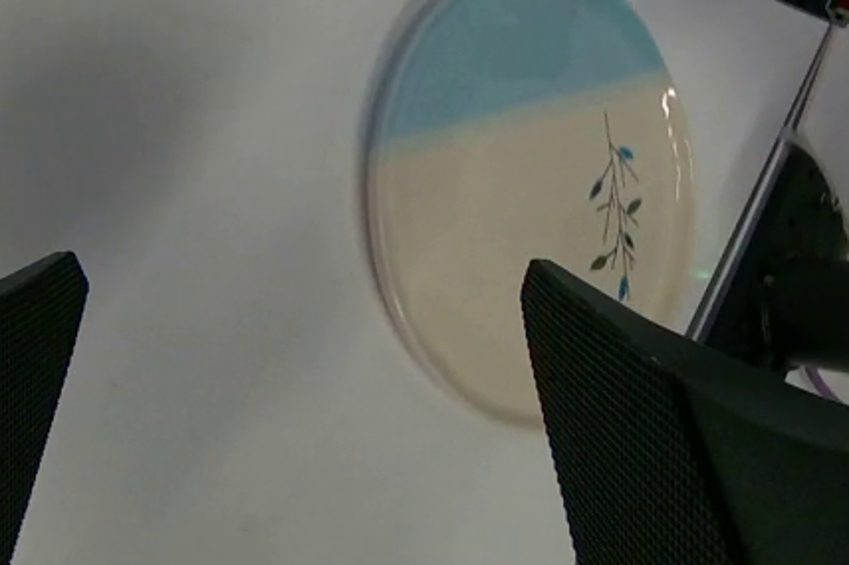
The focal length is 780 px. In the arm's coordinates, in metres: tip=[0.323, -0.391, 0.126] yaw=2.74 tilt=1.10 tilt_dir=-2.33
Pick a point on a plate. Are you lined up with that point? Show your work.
Plate: pixel (526, 133)
Where the gripper would land if lowered straight down: (116, 266)
Gap right in the image ≈ 0.179 m
Gap up in the image ≈ 0.059 m
Image right, in the arm's axes = (cos(yaw), sin(yaw)) = (cos(2.74), sin(2.74)) = (-0.920, 0.391)
Image up, in the arm's axes = (-sin(yaw), cos(yaw)) = (-0.391, -0.920)
Move = gap right × image right + gap up × image up = 0.179 × (-0.920, 0.391) + 0.059 × (-0.391, -0.920) = (-0.188, 0.016) m
New position = tip + move = (0.323, -0.391) + (-0.188, 0.016) = (0.135, -0.375) m
Length of the move = √((-0.188)² + 0.016²) = 0.189 m
Lined up (within 0.02 m)? 0.189 ≥ 0.02, so no
